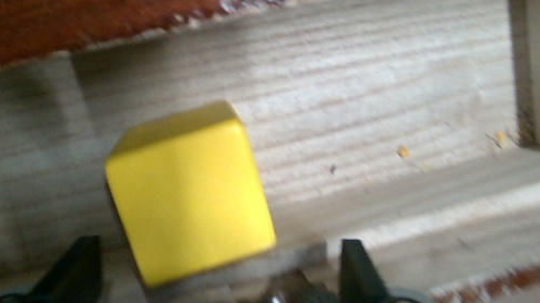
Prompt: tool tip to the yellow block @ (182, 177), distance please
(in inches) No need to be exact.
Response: ~2 in

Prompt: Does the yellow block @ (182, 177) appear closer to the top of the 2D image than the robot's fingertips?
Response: yes

